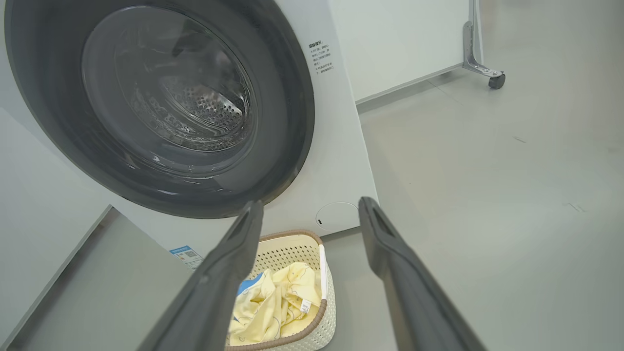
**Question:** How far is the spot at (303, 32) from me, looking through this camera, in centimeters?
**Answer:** 35.6 cm

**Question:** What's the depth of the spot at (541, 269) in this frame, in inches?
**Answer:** 17.7 in

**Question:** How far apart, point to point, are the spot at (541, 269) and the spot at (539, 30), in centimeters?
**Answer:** 135.9 cm

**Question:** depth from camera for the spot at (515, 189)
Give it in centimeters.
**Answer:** 59.4 cm

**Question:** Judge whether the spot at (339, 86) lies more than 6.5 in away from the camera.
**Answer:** yes

